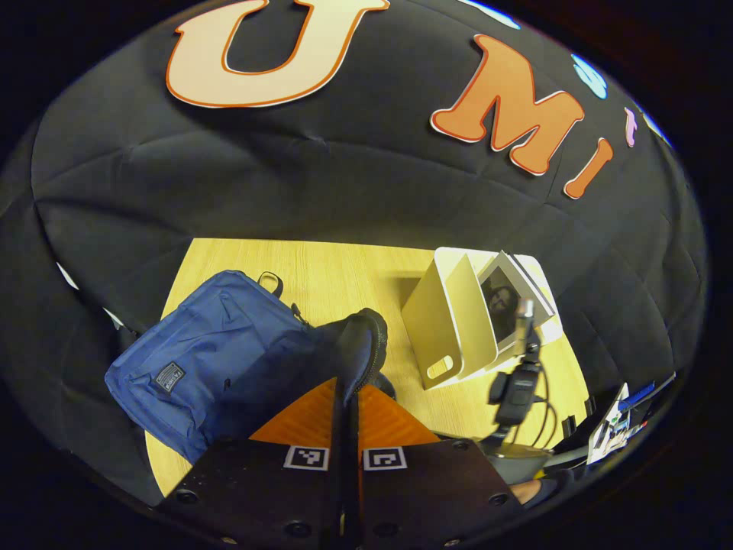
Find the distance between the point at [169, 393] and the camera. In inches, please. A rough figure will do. Around 8 inches.
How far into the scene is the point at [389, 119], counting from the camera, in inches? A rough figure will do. Depth: 13 inches.
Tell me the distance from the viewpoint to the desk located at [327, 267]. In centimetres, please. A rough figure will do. It's 59 centimetres away.
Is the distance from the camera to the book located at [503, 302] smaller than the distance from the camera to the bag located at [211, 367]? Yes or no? No.
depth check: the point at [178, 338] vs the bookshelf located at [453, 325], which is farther The bookshelf located at [453, 325] is farther.
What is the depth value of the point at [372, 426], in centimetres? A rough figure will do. The camera is 8 centimetres from the point at [372, 426].
